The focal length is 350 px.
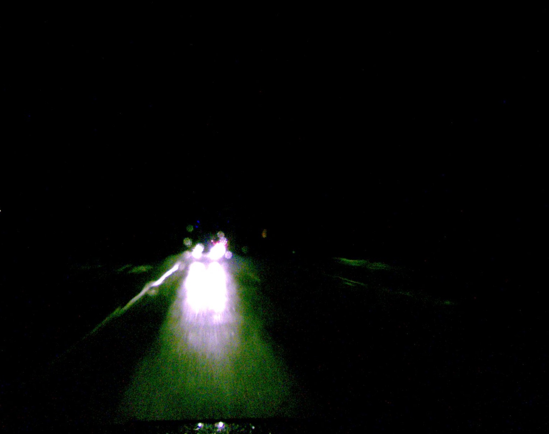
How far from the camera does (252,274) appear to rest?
1612cm

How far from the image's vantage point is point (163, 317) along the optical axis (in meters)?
7.26

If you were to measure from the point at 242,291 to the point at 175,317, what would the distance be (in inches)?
154

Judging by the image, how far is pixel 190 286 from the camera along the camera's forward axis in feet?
40.5

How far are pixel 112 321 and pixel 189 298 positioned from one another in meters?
3.31

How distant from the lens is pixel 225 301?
30.3ft

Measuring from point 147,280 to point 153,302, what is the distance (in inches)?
168

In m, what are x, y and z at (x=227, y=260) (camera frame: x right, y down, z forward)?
(-3.43, 3.25, 25.99)

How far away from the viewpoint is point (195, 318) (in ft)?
23.4

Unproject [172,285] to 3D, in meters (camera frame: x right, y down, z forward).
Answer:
(-3.80, 2.57, 12.59)

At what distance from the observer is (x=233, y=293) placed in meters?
10.7

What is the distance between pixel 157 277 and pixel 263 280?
4409 mm

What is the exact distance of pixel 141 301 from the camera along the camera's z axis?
9.08 metres

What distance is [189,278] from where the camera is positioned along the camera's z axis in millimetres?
15143

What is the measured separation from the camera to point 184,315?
738 cm

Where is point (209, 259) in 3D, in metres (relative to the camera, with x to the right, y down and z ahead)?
(-5.10, 3.35, 27.34)

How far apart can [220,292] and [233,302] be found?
173 centimetres

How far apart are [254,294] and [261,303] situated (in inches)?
54.2
